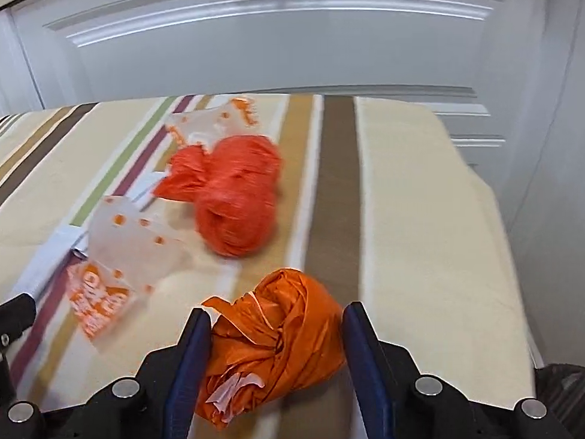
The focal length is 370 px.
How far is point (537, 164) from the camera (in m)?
0.515
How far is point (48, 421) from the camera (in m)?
0.065
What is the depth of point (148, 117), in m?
0.332
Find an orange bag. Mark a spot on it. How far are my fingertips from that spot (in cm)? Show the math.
Where the fingertips would meet: pixel (278, 328), depth ≈ 12.9 cm
Orange bag: pixel (275, 341), depth ≈ 10.8 cm
Forward = object depth − fingertip depth = 10.8 − 12.9 = -2.1 cm
Right of the fingertips ≈ -0.1 cm
Down from the fingertips ≈ -0.2 cm
Straight-line distance = √(forward² + right² + down²) = √((-2.1)² + (-0.1)² + (-0.2)²) = 2.1 cm
